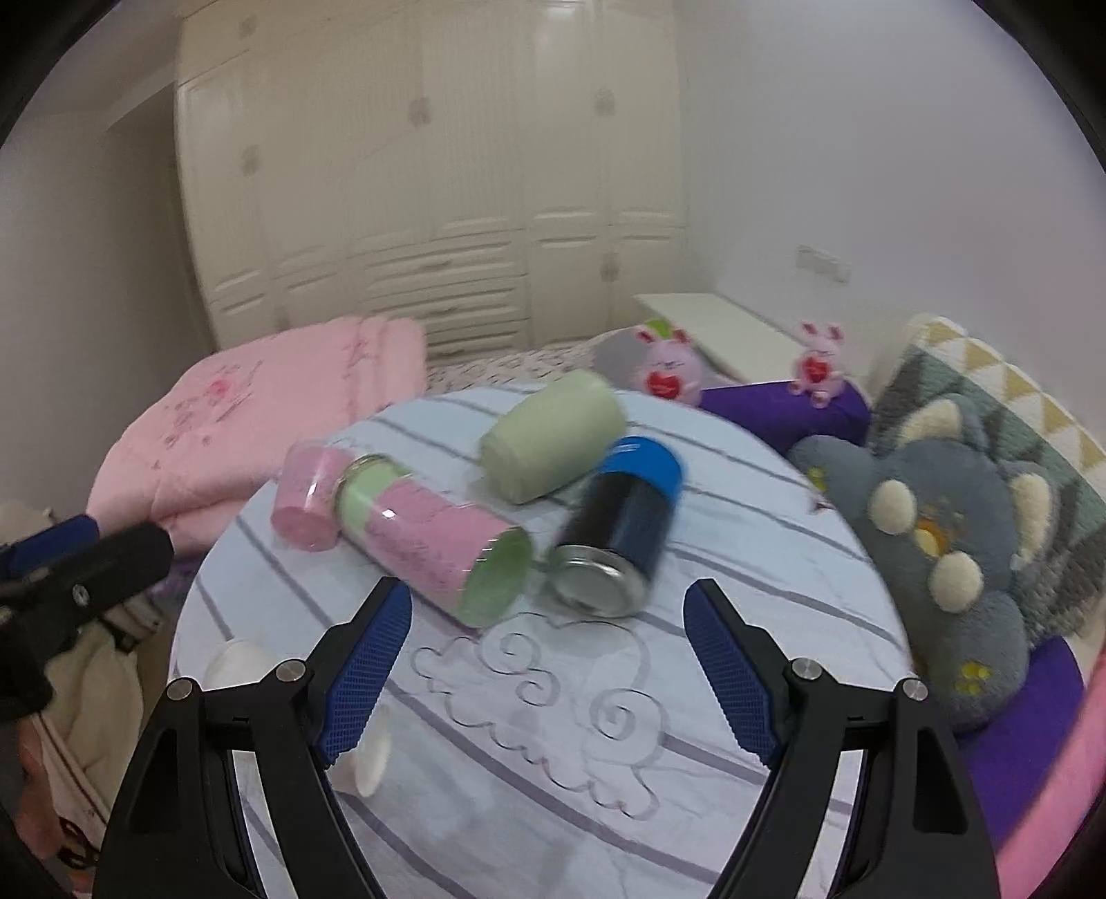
If the wrist camera were aimed at the pale green roll located at column 562, row 429, which way should it pan to aim at the pink cup located at column 312, row 469, left or right?
left
If the pale green roll located at column 562, row 429 were stacked directly on top of the pink cup located at column 312, row 469, which way would the pale green roll located at column 562, row 429 have to shift sideways in the image: right or left?
left
